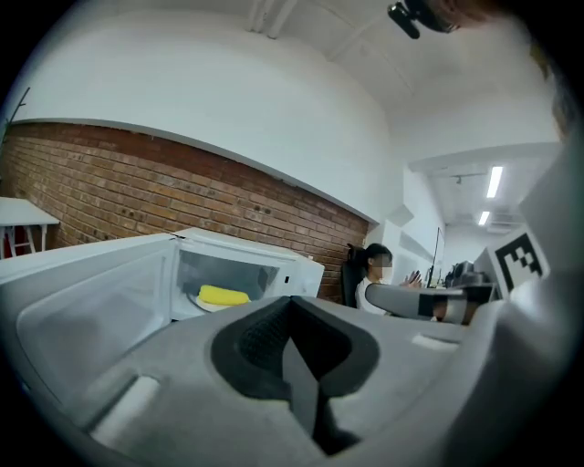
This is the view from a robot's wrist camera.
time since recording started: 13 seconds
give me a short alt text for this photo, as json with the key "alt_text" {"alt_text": "wide-angle gripper view of an open white microwave with a yellow item inside, in front of a brick wall"}
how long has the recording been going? the recording has been going for 13 seconds.
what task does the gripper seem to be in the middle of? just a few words using an open microwave
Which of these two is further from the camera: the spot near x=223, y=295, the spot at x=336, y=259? the spot at x=336, y=259
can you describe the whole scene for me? a gripper with dark fingers is in the foreground, facing a white microwave with its door open and a yellow item inside. behind it is a brick wall with white wall above. a person with dark hair sits off to the right, and there are bright ceiling lights in the area beyond.
